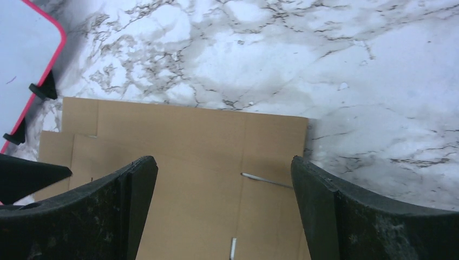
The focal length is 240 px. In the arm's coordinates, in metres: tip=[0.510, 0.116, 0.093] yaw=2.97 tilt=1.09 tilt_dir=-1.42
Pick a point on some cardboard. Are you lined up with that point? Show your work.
Cardboard: pixel (214, 206)
Where the gripper would land, going straight down: (268, 161)
Offset right in the image: about -0.059 m
Offset up in the image: about -0.045 m
Image right, in the arm's axes = (cos(yaw), sin(yaw)) = (cos(2.97), sin(2.97)) = (-0.985, 0.171)
Image up, in the arm's axes = (-sin(yaw), cos(yaw)) = (-0.171, -0.985)
Move = offset right * image right + offset up * image up = -0.059 * (-0.985, 0.171) + (-0.045) * (-0.171, -0.985) = (0.066, 0.034) m
Goal = tip + move = (0.510, 0.116) + (0.066, 0.034) = (0.576, 0.150) m
Length of the move = sqrt(0.066^2 + 0.034^2) = 0.074 m
Lined up (within 0.02 m)? 0.074 >= 0.02, so no
